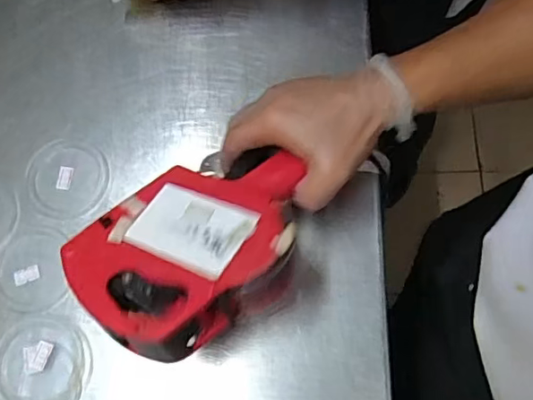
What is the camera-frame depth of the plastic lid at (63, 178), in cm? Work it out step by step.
Edge pixels: (26, 181), (109, 181)
True span across the view ≈ 7.2 cm
Span in the image = 109 - 26 = 83 px
Focal length ≈ 550 px
Distance from the camera = focal length · true span / span in the image = 550 · 7.2 / 83 = 47.7 cm
